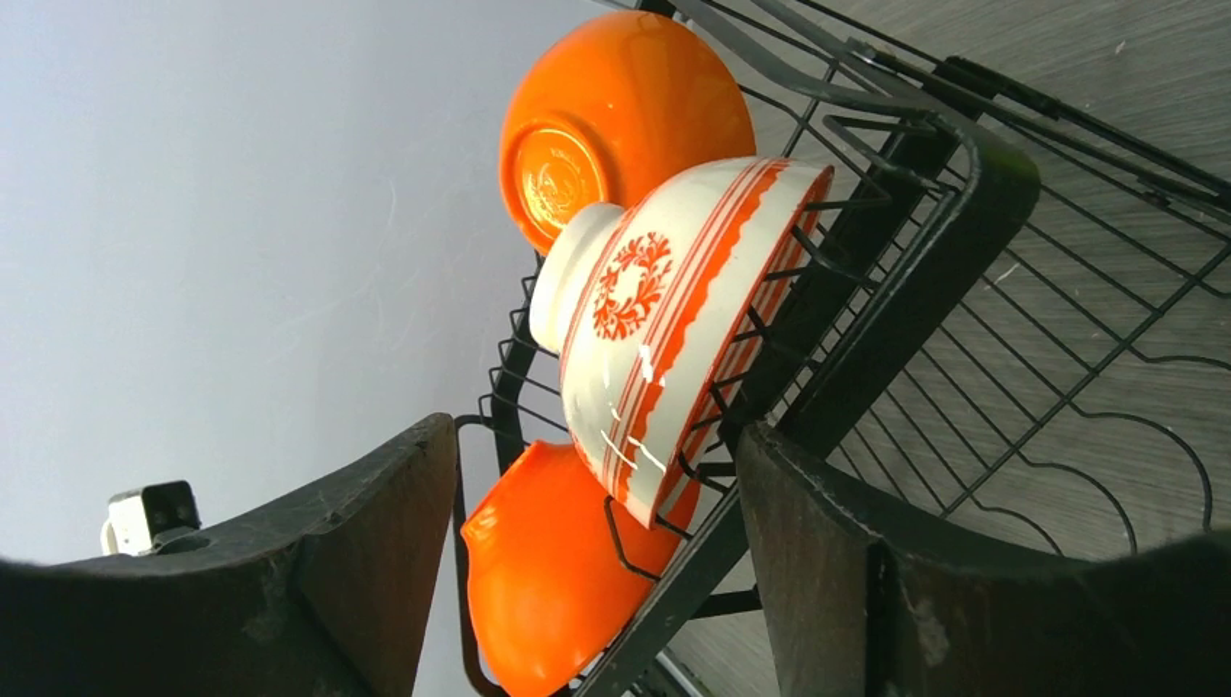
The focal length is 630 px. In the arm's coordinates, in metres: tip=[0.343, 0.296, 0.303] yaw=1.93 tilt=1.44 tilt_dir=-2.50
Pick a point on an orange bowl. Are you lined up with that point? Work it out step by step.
Orange bowl: at (626, 109)
Spot straight below the gripper: (602, 433)
Offset right in the picture ≈ -0.018 m, after correcting for the viewing angle (in raw pixels, the point is right of the landing spot)
Offset up in the picture ≈ 0.122 m
Picture right, in the arm's axes = (cos(yaw), sin(yaw)) = (cos(1.93), sin(1.93)) = (-0.352, 0.936)
Picture up, in the arm's axes = (-sin(yaw), cos(yaw)) = (-0.936, -0.352)
Move = offset right · picture right + offset up · picture up = -0.018 · (-0.352, 0.936) + 0.122 · (-0.936, -0.352) = (-0.108, -0.060) m
New position = tip + move = (0.343, 0.296) + (-0.108, -0.060) = (0.235, 0.236) m
Distance to move = √((-0.108)² + (-0.060)²) = 0.124 m
Lined up (within 0.02 m)? 0.124 ≥ 0.02, so no
